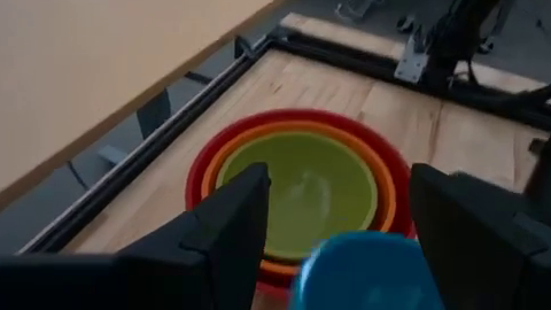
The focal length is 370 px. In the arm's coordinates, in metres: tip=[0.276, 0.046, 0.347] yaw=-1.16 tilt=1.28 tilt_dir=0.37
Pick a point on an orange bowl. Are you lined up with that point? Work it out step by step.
Orange bowl: at (281, 269)
Spot straight below the gripper: below the image
Offset right in the image ≈ -0.013 m
Offset up in the image ≈ 0.122 m
Image right, in the arm's axes = (cos(yaw), sin(yaw)) = (cos(-1.16), sin(-1.16)) = (0.399, -0.917)
Image up, in the arm's axes = (-sin(yaw), cos(yaw)) = (0.917, 0.399)
Move = offset right × image right + offset up × image up = -0.013 × (0.399, -0.917) + 0.122 × (0.917, 0.399) = (0.107, 0.061) m
Goal = tip + move = (0.276, 0.046) + (0.107, 0.061) = (0.383, 0.107) m
Length of the move = √(0.107² + 0.061²) = 0.123 m
Lined up (within 0.02 m)? 0.123 ≥ 0.02, so no
